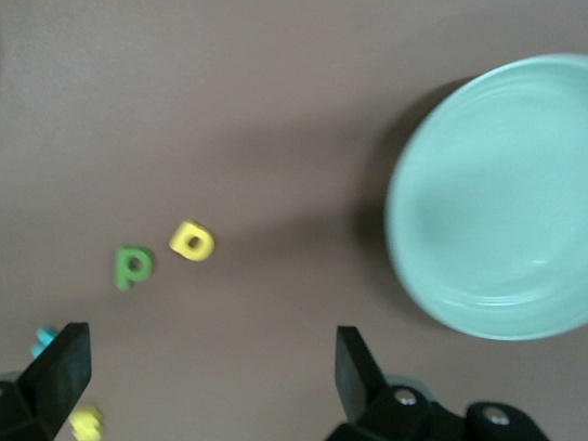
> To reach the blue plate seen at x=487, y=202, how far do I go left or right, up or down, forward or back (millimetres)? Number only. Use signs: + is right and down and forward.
188, -30, 140
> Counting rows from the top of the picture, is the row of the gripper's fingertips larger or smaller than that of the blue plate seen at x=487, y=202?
larger
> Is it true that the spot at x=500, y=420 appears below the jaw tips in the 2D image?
yes
